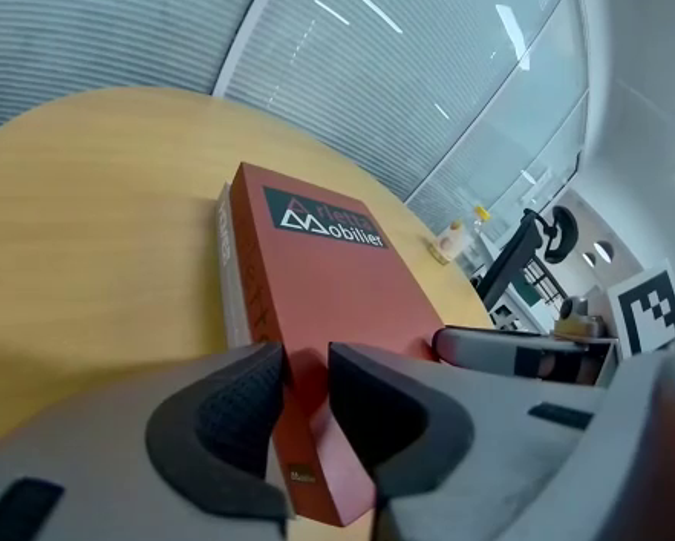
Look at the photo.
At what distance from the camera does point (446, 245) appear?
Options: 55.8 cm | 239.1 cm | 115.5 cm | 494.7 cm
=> 55.8 cm
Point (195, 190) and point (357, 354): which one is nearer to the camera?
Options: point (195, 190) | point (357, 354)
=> point (357, 354)
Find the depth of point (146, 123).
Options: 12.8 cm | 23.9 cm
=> 23.9 cm
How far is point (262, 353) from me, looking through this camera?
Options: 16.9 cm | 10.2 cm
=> 10.2 cm
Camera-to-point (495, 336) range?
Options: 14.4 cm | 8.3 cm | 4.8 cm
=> 14.4 cm
